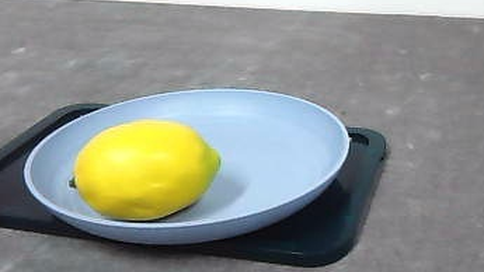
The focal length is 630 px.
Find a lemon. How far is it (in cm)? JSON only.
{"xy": [146, 168], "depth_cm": 34.2}
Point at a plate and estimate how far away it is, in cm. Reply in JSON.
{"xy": [284, 142], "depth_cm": 45.1}
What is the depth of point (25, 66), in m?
0.62
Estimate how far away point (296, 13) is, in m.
0.77
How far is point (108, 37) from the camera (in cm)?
69.5
